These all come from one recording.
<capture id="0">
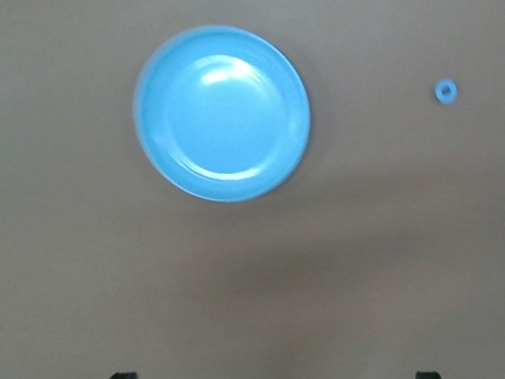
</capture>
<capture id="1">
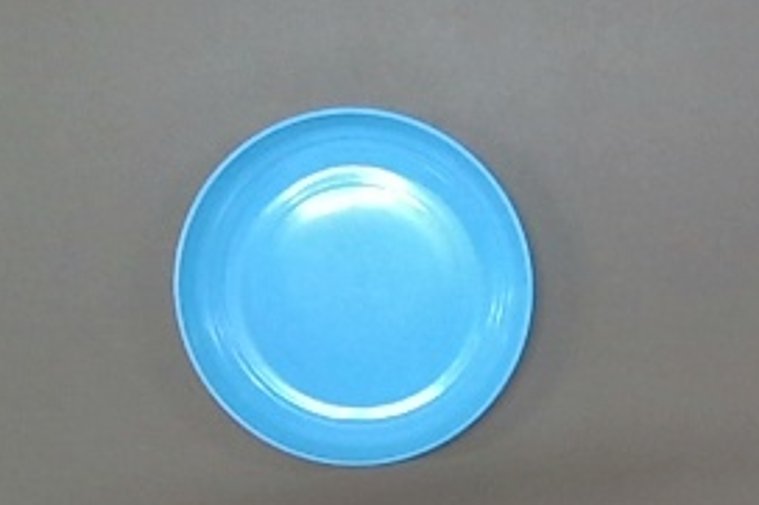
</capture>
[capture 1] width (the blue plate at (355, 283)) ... 20.0 centimeters
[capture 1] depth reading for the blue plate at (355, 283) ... 61.5 centimeters
